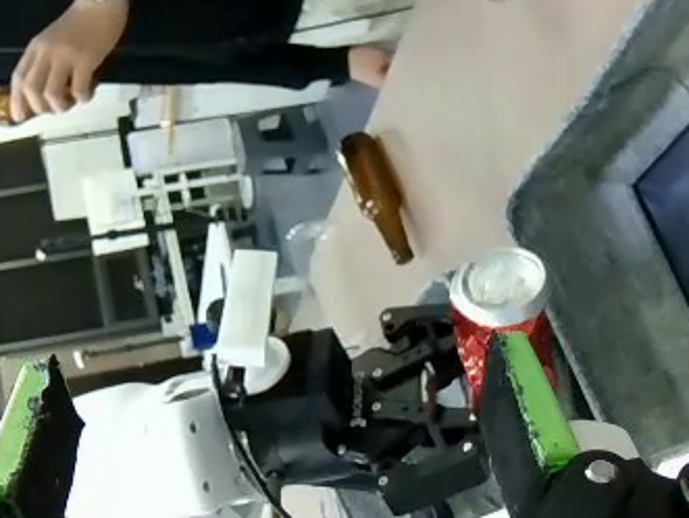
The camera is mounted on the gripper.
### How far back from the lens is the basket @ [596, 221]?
Roughly 552 mm from the viewpoint.

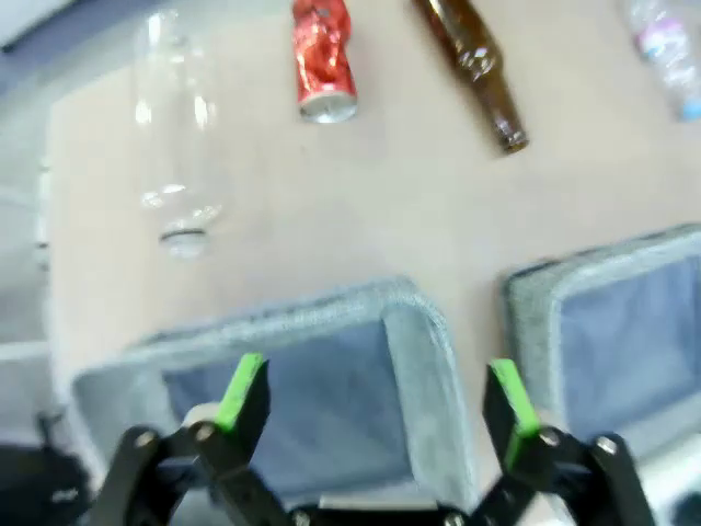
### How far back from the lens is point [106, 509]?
Roughly 64 mm from the viewpoint.

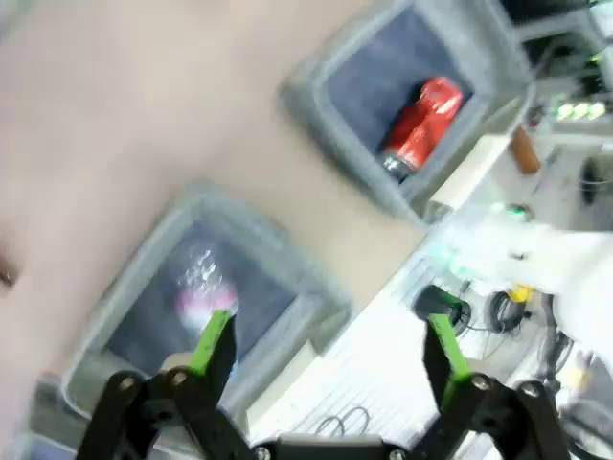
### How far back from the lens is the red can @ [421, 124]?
Roughly 385 mm from the viewpoint.

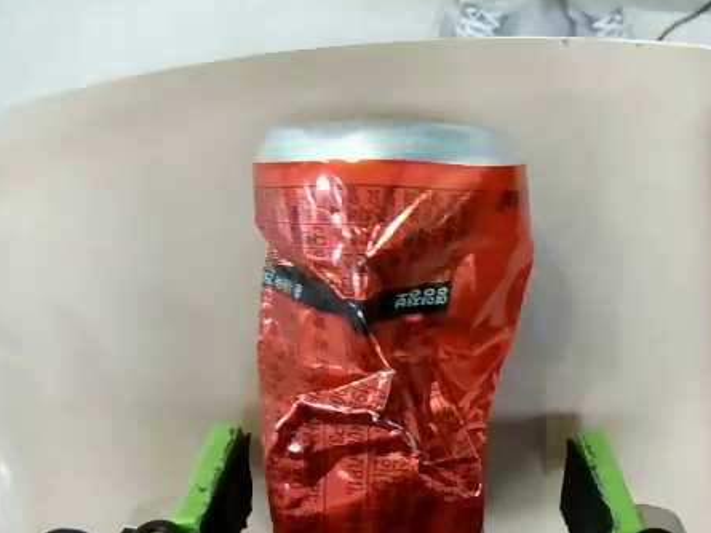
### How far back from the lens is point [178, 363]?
Roughly 145 mm from the viewpoint.

